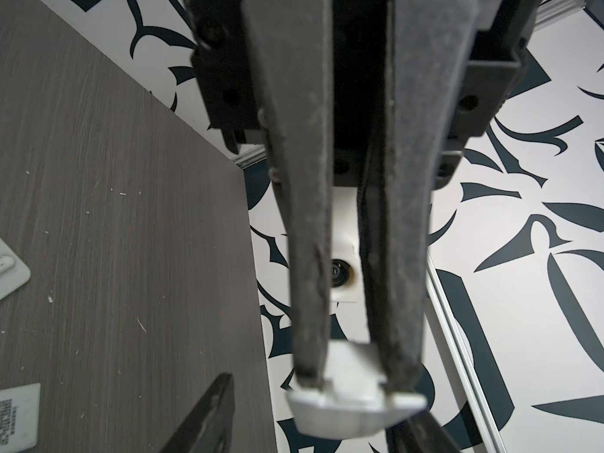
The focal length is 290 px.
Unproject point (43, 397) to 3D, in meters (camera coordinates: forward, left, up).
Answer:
(0.300, 0.254, -0.158)

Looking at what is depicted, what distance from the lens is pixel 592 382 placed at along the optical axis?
0.487m

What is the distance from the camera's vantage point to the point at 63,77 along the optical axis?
0.431 meters

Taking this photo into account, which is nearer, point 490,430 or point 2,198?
point 2,198

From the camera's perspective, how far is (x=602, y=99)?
0.589 m

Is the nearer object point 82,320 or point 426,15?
point 426,15

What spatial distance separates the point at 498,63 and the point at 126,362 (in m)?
0.463

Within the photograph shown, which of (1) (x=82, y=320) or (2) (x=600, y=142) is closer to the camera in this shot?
(1) (x=82, y=320)

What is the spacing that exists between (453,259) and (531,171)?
24.1cm

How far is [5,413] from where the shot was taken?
0.847 ft

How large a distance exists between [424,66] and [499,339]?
2.137 ft

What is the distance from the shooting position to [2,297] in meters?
0.286

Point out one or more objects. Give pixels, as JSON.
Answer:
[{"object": "small white plastic cover", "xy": [353, 400]}]

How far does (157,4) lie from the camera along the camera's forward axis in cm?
53.5

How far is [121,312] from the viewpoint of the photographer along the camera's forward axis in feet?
1.319

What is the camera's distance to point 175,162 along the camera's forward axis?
60.5 cm

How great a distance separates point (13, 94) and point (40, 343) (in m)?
0.279

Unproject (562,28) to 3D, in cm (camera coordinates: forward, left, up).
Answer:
(65.8, -61.0, 43.4)
